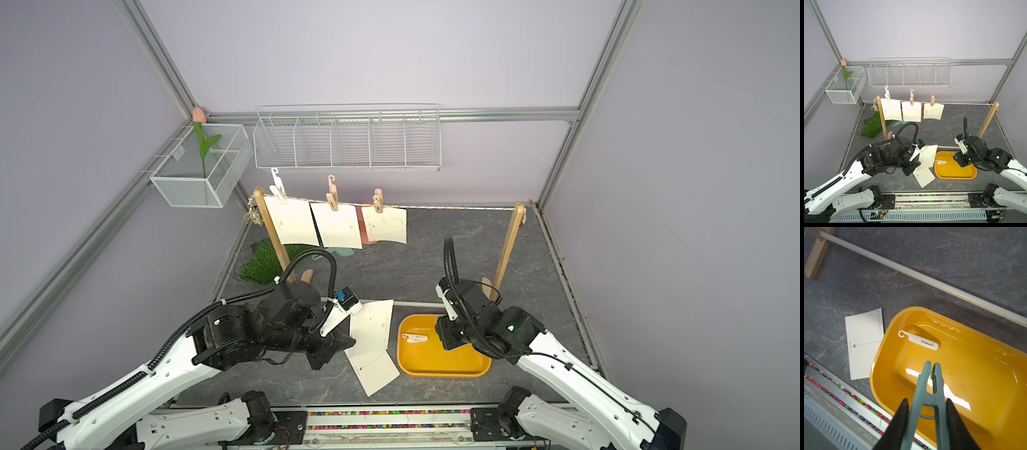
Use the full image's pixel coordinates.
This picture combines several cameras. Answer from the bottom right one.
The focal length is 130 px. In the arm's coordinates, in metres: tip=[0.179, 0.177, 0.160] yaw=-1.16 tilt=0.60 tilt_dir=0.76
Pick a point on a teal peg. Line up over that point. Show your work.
Teal peg: at (922, 382)
Going straight down, the gripper lands at: (926, 406)
Error right in the image: about -0.001 m
Error up in the image: about 0.018 m
Image right, in the arm's axes = (cos(yaw), sin(yaw)) = (cos(-1.16), sin(-1.16)) = (0.399, -0.917)
Image up, in the arm's axes = (-sin(yaw), cos(yaw)) = (0.917, 0.399)
Move = error right * image right + error up * image up = -0.001 * (0.399, -0.917) + 0.018 * (0.917, 0.399) = (0.016, 0.008) m
Target = tip + move = (0.179, 0.177) + (0.016, 0.008) = (0.195, 0.185) m
Distance to move = sqrt(0.016^2 + 0.008^2) = 0.018 m
Lined up already (within 0.02 m)? 0.018 < 0.02, so yes
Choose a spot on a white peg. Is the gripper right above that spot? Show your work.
White peg: at (919, 341)
Going straight down, the gripper lands at: (926, 406)
Error right in the image: about -0.041 m
Error up in the image: about 0.055 m
Image right, in the arm's axes = (cos(yaw), sin(yaw)) = (cos(-1.16), sin(-1.16)) = (0.399, -0.917)
Image up, in the arm's axes = (-sin(yaw), cos(yaw)) = (0.917, 0.399)
Move = error right * image right + error up * image up = -0.041 * (0.399, -0.917) + 0.055 * (0.917, 0.399) = (0.034, 0.060) m
Target = tip + move = (0.179, 0.177) + (0.034, 0.060) = (0.213, 0.237) m
Distance to move = sqrt(0.034^2 + 0.060^2) = 0.069 m
Lined up (within 0.02 m)? 0.069 >= 0.02, so no
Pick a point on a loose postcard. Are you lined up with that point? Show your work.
Loose postcard: at (863, 344)
Going straight down, the gripper lands at: (926, 406)
Error right in the image: about -0.184 m
Error up in the image: about 0.049 m
Image right, in the arm's axes = (cos(yaw), sin(yaw)) = (cos(-1.16), sin(-1.16)) = (0.399, -0.917)
Image up, in the arm's axes = (-sin(yaw), cos(yaw)) = (0.917, 0.399)
Move = error right * image right + error up * image up = -0.184 * (0.399, -0.917) + 0.049 * (0.917, 0.399) = (-0.028, 0.188) m
Target = tip + move = (0.179, 0.177) + (-0.028, 0.188) = (0.151, 0.365) m
Distance to move = sqrt((-0.028)^2 + 0.188^2) = 0.190 m
Lined up (within 0.02 m)? 0.190 >= 0.02, so no
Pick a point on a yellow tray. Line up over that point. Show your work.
Yellow tray: at (871, 377)
Going straight down, the gripper lands at: (926, 406)
Error right in the image: about -0.112 m
Error up in the image: about -0.004 m
Image right, in the arm's axes = (cos(yaw), sin(yaw)) = (cos(-1.16), sin(-1.16)) = (0.399, -0.917)
Image up, in the arm's axes = (-sin(yaw), cos(yaw)) = (0.917, 0.399)
Move = error right * image right + error up * image up = -0.112 * (0.399, -0.917) + (-0.004) * (0.917, 0.399) = (-0.048, 0.101) m
Target = tip + move = (0.179, 0.177) + (-0.048, 0.101) = (0.131, 0.278) m
Distance to move = sqrt((-0.048)^2 + 0.101^2) = 0.112 m
Lined up already (within 0.02 m)? 0.112 >= 0.02, so no
